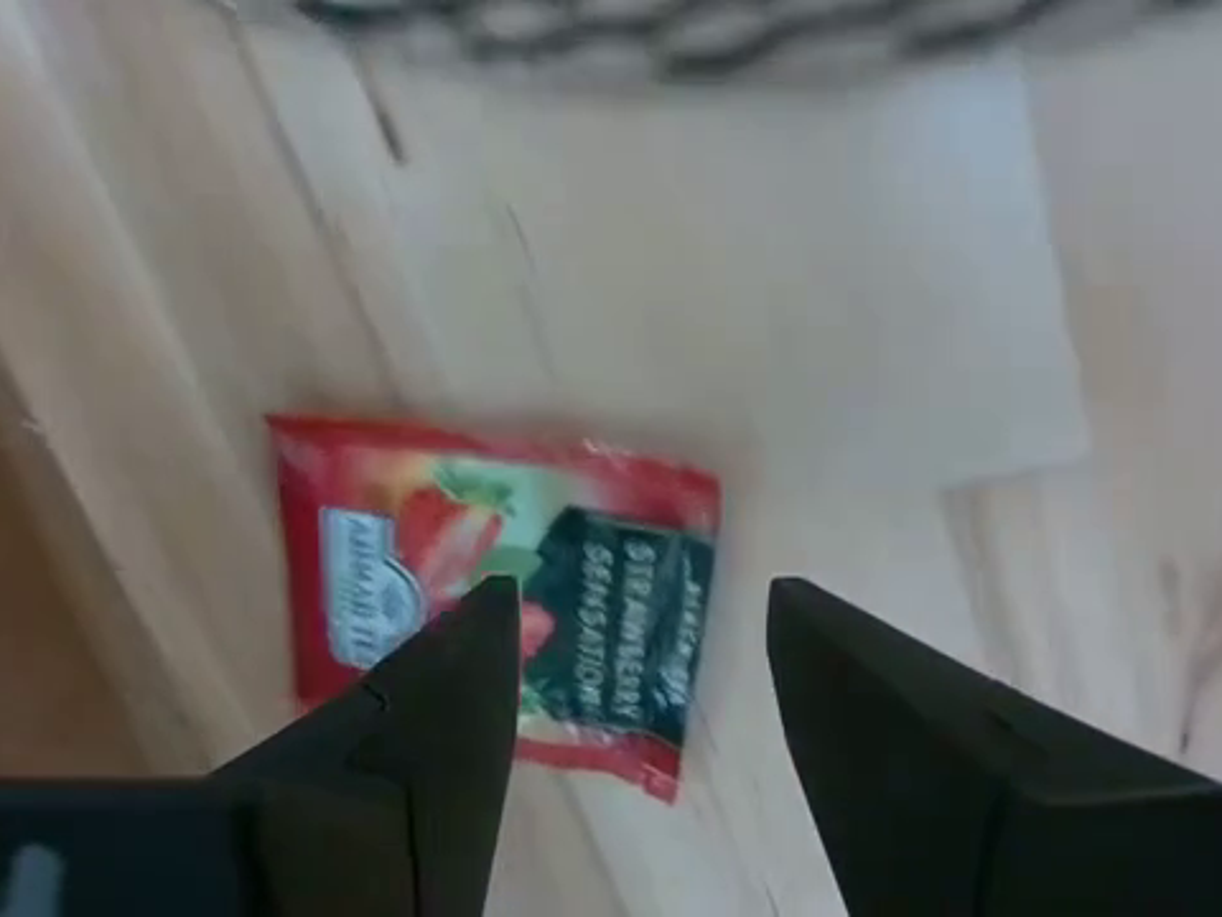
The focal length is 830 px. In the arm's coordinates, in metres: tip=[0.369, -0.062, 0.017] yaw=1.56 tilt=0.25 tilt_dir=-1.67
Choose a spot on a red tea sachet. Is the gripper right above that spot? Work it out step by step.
Red tea sachet: pixel (609, 612)
Spot straight below the gripper: (672, 547)
Gap right in the picture ≈ -0.010 m
Gap up in the picture ≈ -0.012 m
Picture right, in the arm's axes = (cos(yaw), sin(yaw)) = (cos(1.56), sin(1.56)) = (0.011, 1.000)
Picture up, in the arm's axes = (-sin(yaw), cos(yaw)) = (-1.000, 0.011)
Move = gap right × picture right + gap up × picture up = -0.010 × (0.011, 1.000) + (-0.012) × (-1.000, 0.011) = (0.012, -0.010) m
New position = tip + move = (0.369, -0.062) + (0.012, -0.010) = (0.381, -0.072) m
Distance to move = √(0.012² + (-0.010)²) = 0.016 m
Lined up (within 0.02 m)? 0.016 < 0.02, so yes
